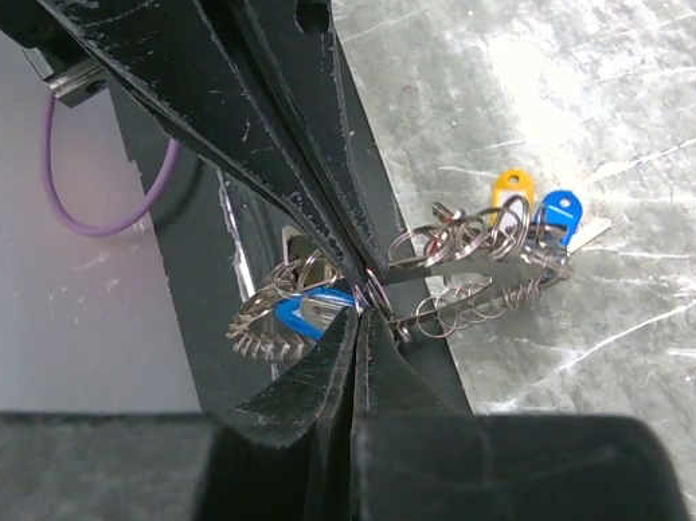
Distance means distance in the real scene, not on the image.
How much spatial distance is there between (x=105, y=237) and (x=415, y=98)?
0.747 ft

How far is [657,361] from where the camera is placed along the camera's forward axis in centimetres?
25.7

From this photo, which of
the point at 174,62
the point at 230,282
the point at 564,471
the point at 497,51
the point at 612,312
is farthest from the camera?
the point at 230,282

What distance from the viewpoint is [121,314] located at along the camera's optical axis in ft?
1.164

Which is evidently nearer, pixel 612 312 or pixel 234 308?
pixel 612 312

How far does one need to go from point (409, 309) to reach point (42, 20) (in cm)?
23.2

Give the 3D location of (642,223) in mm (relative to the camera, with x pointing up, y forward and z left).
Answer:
(19, 267, -155)

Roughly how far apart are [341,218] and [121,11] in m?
0.069

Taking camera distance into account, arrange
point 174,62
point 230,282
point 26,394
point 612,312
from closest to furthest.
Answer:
point 174,62
point 612,312
point 230,282
point 26,394

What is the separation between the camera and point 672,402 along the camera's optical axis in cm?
25.2

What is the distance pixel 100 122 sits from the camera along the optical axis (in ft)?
1.258

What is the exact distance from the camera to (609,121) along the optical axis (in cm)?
27.9

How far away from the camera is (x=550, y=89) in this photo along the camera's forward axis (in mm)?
292

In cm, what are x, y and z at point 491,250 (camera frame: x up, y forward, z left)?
(0.4, 18.3, -5.0)

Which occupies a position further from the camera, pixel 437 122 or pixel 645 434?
pixel 437 122

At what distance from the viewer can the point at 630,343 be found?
262 millimetres

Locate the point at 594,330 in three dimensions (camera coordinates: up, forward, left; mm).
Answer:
(-37, 268, -129)

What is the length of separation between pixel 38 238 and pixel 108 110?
0.340ft

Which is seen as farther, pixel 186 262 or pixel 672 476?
pixel 186 262

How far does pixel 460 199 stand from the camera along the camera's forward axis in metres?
0.300

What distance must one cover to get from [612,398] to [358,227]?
0.644 feet

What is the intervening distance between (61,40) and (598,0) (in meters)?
0.282

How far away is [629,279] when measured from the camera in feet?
0.872
